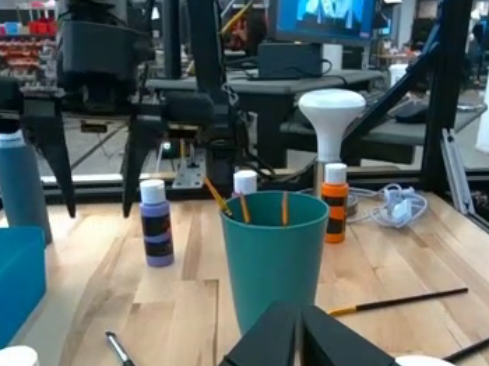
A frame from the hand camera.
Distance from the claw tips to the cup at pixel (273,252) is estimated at 228 mm.
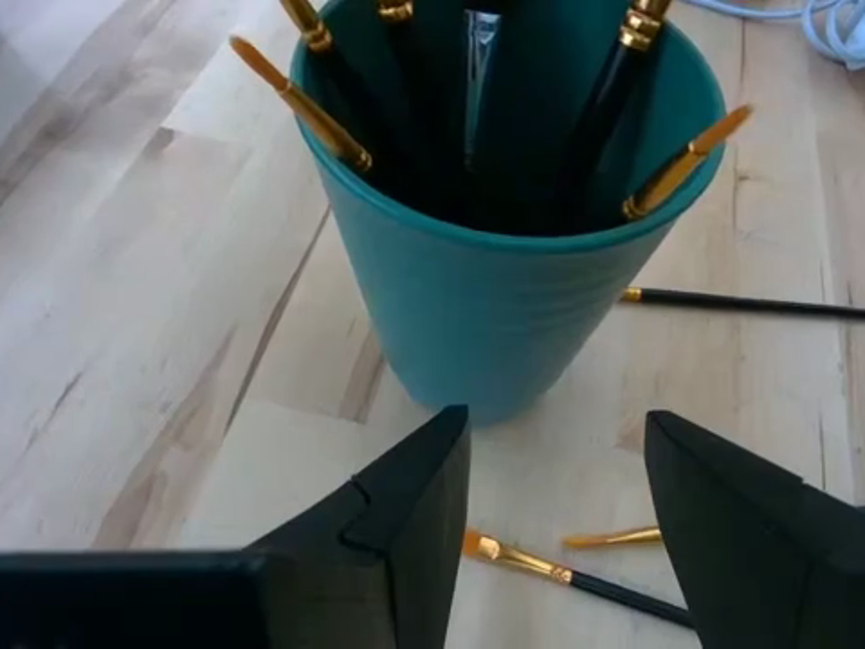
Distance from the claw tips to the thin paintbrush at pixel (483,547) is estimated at 92 mm.
